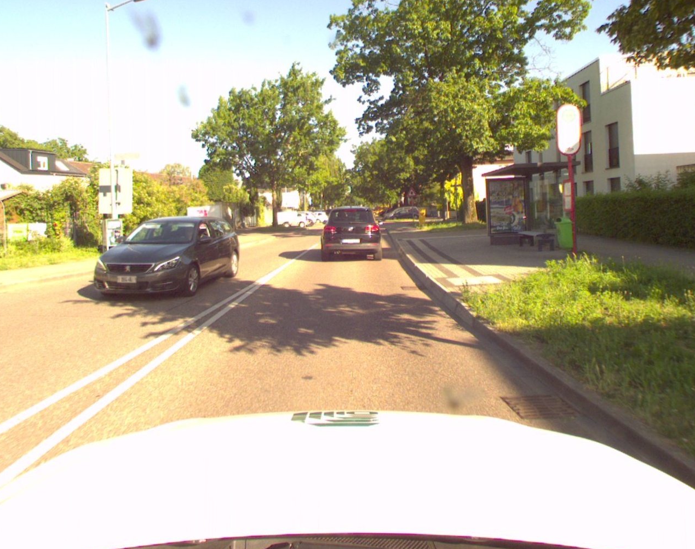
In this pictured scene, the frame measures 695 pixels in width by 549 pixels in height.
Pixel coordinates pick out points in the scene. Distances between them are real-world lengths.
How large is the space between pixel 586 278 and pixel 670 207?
699 centimetres

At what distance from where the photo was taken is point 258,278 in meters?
12.1

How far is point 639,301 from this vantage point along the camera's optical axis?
24.4 feet

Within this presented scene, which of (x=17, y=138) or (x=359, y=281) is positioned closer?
(x=359, y=281)

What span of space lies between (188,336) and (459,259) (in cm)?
861

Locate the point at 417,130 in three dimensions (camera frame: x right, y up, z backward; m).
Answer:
(4.00, 8.28, -30.11)

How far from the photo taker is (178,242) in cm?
1020

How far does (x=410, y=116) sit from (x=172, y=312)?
23987mm

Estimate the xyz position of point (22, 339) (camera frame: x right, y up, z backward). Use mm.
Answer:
(-4011, -777, -6529)

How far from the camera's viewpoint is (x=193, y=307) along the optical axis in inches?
341

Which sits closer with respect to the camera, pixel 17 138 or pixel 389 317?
pixel 389 317

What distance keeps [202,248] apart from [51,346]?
450 cm

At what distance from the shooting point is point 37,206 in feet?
62.4

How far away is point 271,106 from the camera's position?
39.0 metres

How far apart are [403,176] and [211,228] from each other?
5740 cm

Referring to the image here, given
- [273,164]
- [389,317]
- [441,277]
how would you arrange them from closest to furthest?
[389,317]
[441,277]
[273,164]

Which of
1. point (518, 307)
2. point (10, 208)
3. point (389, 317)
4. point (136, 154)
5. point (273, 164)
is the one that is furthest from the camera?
point (273, 164)

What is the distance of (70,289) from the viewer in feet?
35.4

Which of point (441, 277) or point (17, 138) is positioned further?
point (17, 138)

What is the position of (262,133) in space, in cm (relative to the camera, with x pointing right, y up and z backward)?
(-671, 1090, -4026)

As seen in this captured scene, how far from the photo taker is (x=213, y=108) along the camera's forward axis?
4414cm

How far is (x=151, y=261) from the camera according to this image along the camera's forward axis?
9.47m

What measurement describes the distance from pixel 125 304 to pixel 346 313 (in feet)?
12.9
